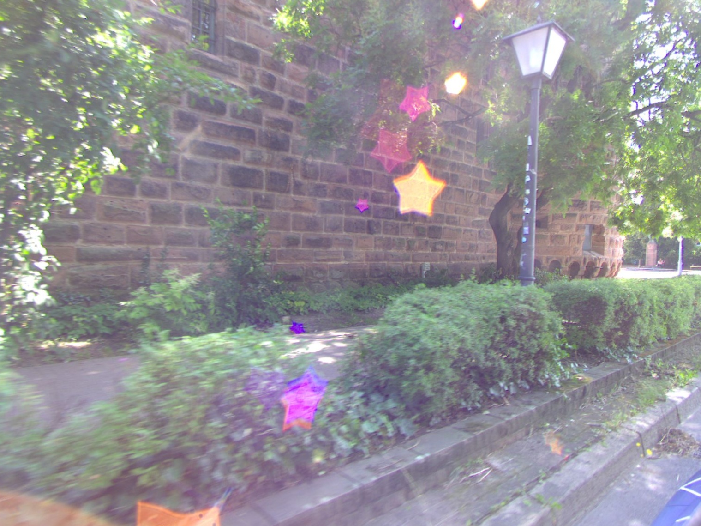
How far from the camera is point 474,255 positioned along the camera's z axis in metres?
15.9

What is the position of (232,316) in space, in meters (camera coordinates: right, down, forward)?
(-1.85, 0.80, 7.07)

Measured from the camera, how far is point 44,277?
562cm

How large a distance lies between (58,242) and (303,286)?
4.96 metres

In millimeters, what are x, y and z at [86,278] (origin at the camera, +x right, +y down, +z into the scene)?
(-4370, 245, 7385)

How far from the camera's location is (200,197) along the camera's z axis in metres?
8.78

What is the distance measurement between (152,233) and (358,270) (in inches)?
214

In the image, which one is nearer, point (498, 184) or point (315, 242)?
point (498, 184)

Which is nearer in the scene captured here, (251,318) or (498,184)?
(498,184)

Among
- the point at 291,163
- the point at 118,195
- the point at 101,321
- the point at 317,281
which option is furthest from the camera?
the point at 317,281

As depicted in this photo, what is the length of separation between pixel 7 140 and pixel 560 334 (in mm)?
6534

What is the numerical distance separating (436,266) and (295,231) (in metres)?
5.53

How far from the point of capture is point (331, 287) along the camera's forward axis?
11.0 meters

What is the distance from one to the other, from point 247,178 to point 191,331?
4.11 m

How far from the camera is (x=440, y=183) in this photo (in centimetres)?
1437

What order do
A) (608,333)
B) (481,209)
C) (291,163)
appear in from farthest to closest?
(481,209) → (291,163) → (608,333)

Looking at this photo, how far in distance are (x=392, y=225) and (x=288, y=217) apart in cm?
360

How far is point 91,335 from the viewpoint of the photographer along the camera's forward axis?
6.03m

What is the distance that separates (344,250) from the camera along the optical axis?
1157 cm

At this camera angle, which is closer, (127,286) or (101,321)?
(101,321)

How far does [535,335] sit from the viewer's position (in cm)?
724

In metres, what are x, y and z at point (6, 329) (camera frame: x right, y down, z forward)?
(-4.01, 0.75, 5.15)

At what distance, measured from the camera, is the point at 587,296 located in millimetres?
5261
